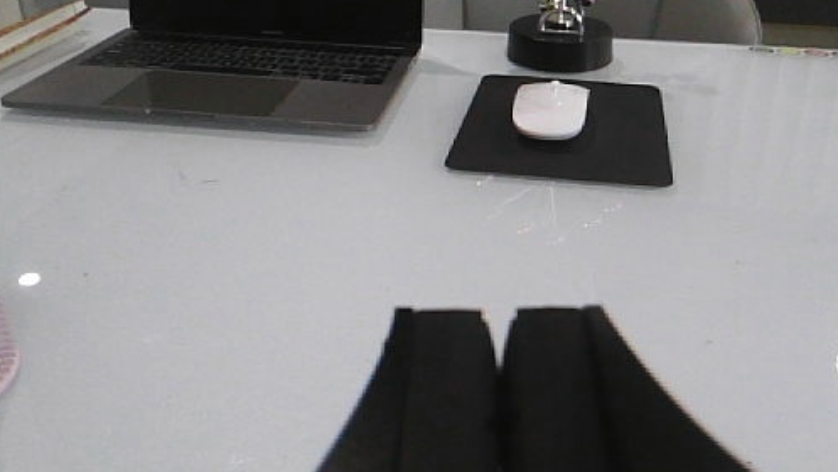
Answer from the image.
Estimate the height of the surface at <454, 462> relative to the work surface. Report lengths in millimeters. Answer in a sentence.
Its height is 196 mm.
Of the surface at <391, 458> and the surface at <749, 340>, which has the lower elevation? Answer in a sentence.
It's the surface at <749, 340>.
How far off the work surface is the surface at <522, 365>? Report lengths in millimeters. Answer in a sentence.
Its height is 193 mm.
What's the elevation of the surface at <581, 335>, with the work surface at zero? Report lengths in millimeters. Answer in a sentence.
Its height is 193 mm.
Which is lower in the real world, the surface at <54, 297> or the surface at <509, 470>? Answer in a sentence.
The surface at <54, 297> is lower.
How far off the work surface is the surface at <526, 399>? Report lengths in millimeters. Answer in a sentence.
Its height is 194 mm.
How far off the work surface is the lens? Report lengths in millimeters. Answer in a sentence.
The camera is at 261 mm.
